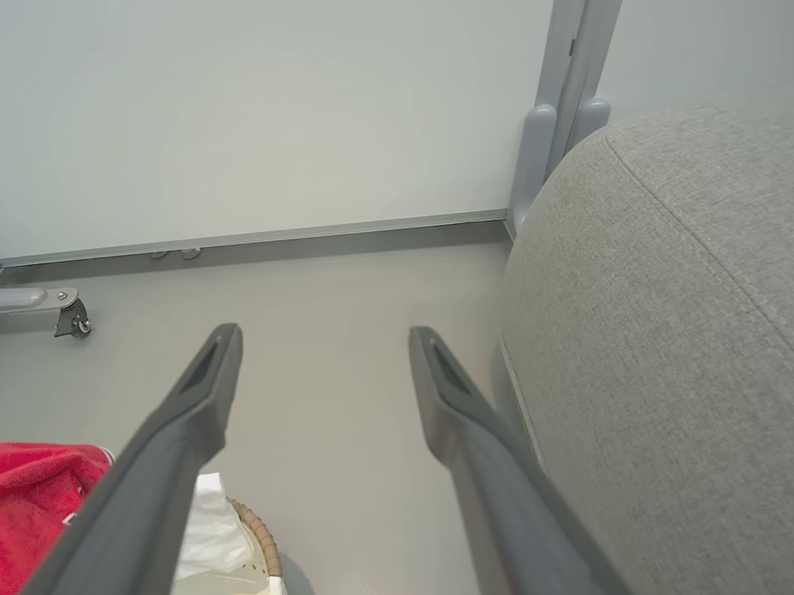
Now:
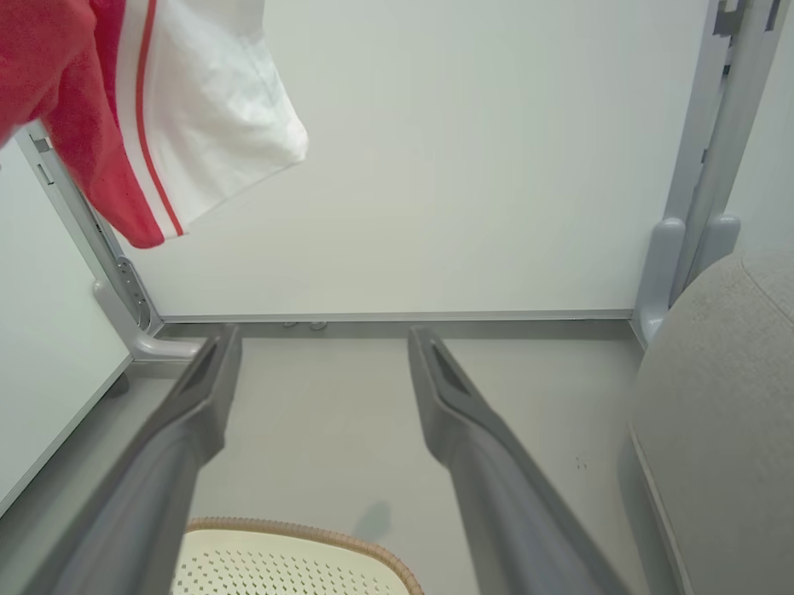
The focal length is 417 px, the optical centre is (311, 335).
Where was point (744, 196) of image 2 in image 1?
[613, 76]
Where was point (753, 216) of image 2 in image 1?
[621, 99]
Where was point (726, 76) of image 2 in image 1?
out of view
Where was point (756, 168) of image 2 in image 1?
[626, 43]
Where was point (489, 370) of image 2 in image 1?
[370, 286]
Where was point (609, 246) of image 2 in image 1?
[481, 140]
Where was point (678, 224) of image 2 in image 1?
[549, 111]
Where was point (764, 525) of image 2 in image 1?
[622, 433]
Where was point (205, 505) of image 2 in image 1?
hidden
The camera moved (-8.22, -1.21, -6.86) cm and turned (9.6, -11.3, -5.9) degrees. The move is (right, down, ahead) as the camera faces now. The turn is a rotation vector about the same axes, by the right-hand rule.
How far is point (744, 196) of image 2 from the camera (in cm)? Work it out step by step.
Match in image 1: (613, 76)
Lens distortion: too large to triangulate
Estimated depth ≈ 54.5 cm
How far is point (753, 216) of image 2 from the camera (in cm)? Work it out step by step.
Match in image 1: (621, 99)
Lens distortion: too large to triangulate
Estimated depth ≈ 55.7 cm
